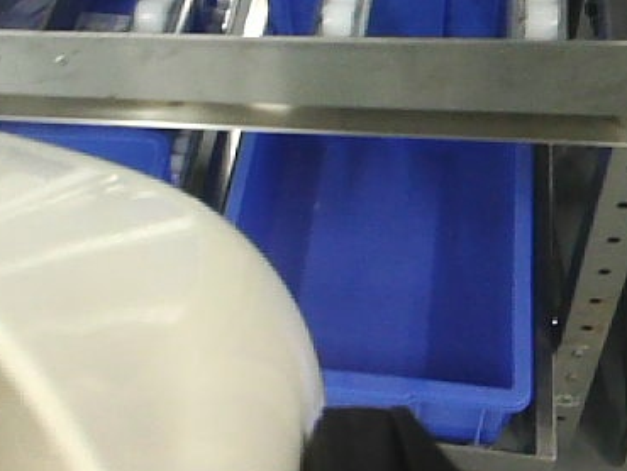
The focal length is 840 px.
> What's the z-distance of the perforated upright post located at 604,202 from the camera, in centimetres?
80.7 cm.
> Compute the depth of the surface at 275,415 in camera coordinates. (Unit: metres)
0.103 m.
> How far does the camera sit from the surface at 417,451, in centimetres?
10.0 cm.
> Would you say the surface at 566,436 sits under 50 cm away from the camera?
No.
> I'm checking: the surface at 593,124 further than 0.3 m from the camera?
Yes.
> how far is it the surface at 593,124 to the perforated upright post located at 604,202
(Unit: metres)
0.240 m.
